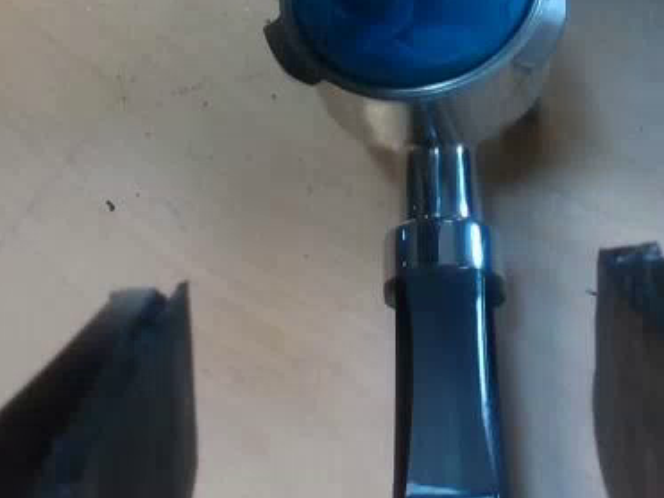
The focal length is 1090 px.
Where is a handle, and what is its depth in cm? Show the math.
Position in the image: (450, 430)
Edges: (398, 390), (496, 389)
Size in pixels = √((496 − 398)² + (390 − 389)²) = 98 px
Physical size ≈ 1.9 cm
Distance = focal length × physical size / size in pixels = 1090 × 1.9 / 98 = 21.1 cm
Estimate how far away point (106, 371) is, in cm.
9.4
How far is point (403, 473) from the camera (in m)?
0.211
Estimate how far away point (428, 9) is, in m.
0.222
